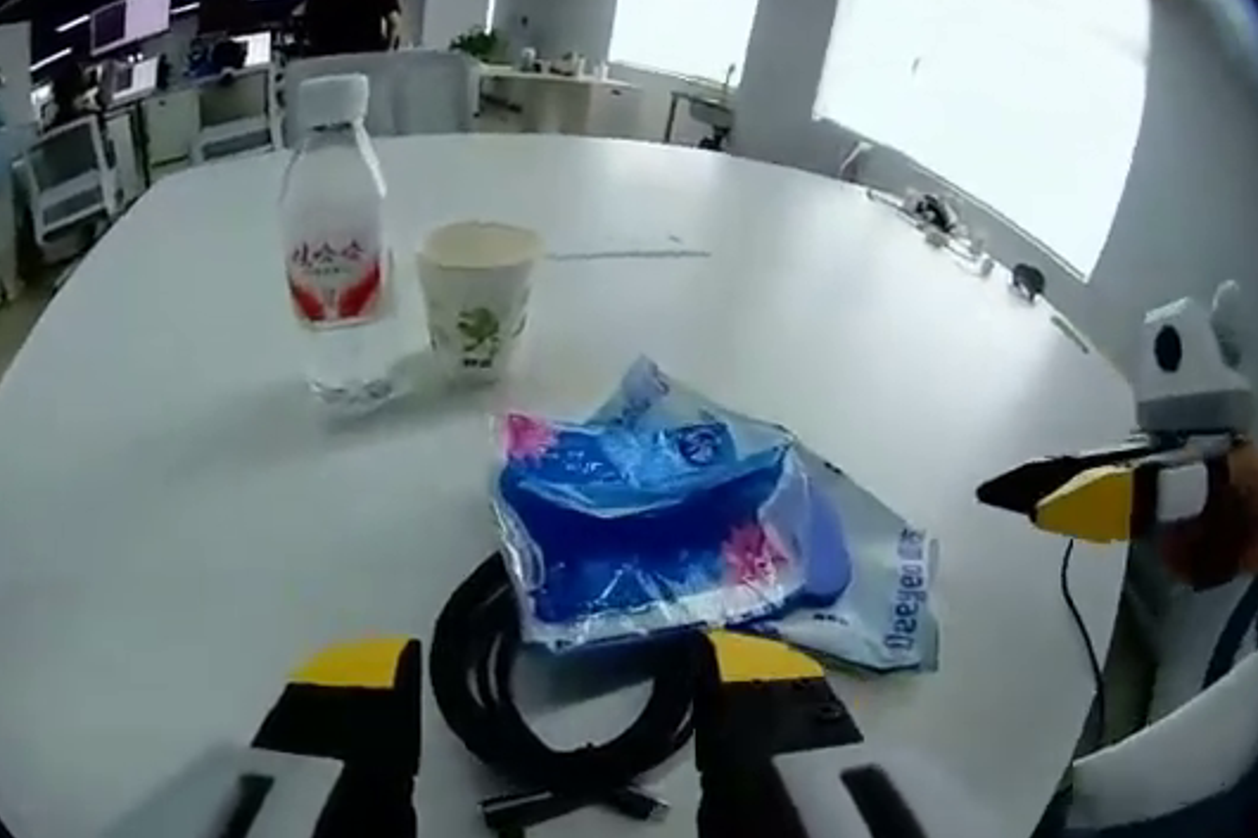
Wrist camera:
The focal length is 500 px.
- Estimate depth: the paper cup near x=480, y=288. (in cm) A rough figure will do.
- 25 cm
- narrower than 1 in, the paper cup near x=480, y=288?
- no
